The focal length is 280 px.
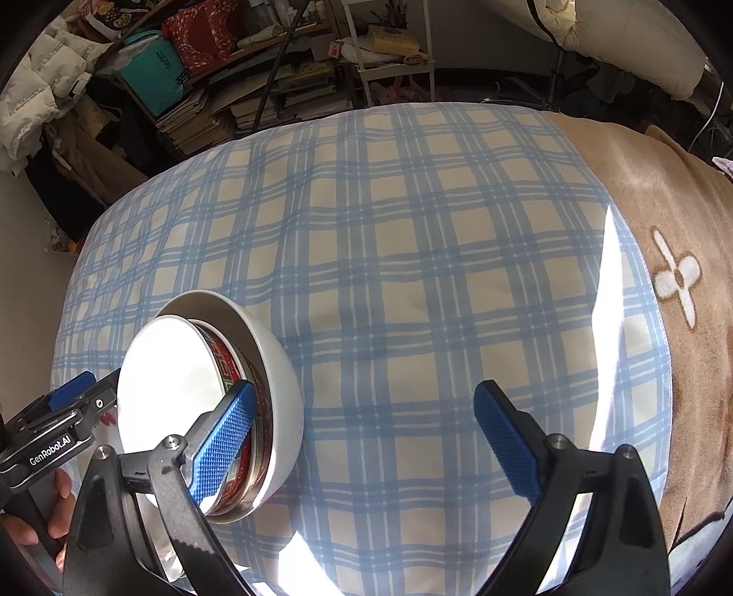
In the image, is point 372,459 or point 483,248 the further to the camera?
point 483,248

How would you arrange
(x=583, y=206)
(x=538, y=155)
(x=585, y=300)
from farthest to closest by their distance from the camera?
1. (x=538, y=155)
2. (x=583, y=206)
3. (x=585, y=300)

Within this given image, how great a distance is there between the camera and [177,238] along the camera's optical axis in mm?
241

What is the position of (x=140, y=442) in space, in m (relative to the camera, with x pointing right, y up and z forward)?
(-0.129, -0.080, 0.109)

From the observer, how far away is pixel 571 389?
5.40 inches

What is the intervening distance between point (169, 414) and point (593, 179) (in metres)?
0.366

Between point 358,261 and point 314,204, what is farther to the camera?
point 314,204

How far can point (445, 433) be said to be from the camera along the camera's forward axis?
14.8cm

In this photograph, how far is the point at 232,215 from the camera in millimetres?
244

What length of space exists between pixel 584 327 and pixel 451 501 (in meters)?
0.140

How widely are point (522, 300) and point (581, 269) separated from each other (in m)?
0.056

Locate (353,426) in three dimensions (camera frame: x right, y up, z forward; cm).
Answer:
(-0.7, -7.4, 16.1)

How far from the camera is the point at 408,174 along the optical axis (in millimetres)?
219

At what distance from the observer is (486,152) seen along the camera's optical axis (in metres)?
0.213

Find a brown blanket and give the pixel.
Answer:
(651,193)

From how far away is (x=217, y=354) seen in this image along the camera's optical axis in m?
0.114

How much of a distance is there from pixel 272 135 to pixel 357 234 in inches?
7.70

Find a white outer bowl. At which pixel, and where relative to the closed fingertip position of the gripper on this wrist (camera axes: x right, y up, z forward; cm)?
(280, 362), offset (-4.3, 0.8, 0.2)

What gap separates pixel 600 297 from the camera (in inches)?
5.83

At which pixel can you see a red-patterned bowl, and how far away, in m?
(232, 362), 0.119 m
